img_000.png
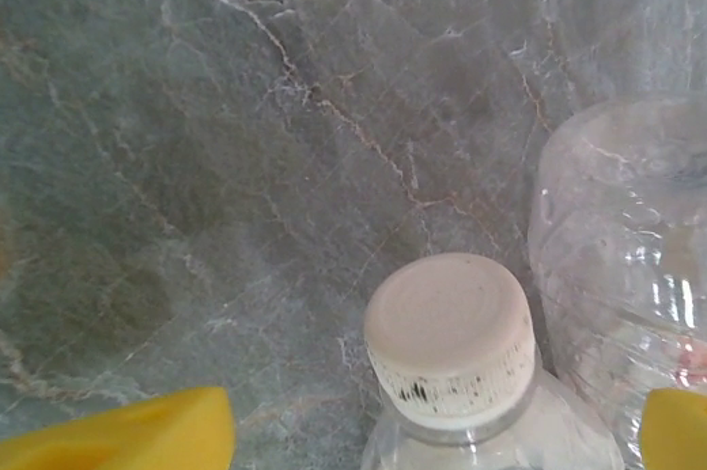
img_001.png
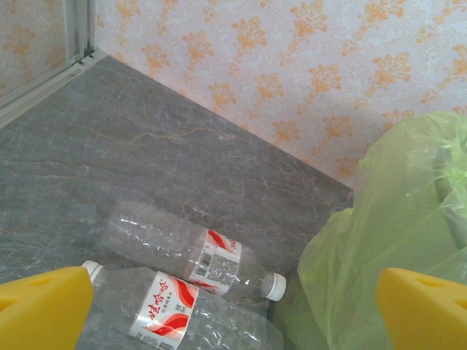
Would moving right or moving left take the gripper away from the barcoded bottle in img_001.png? Right.
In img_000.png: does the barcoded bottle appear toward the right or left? Right.
